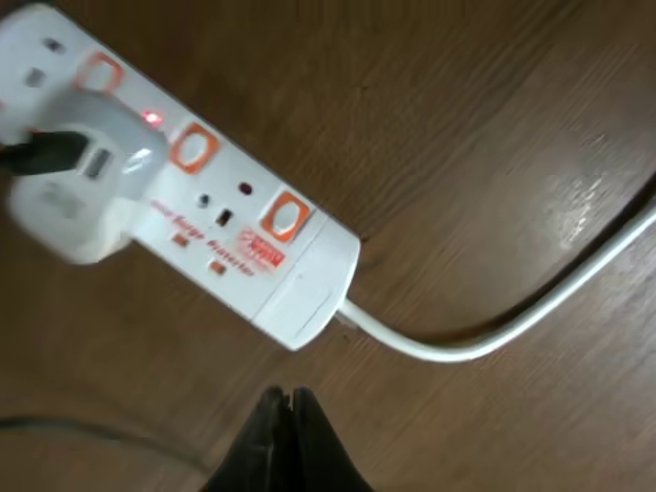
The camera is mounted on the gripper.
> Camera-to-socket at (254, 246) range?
21.1 cm
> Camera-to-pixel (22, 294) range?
23.9 cm
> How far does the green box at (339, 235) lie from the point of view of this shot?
I can't spot any green box.
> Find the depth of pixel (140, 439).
25.8 cm
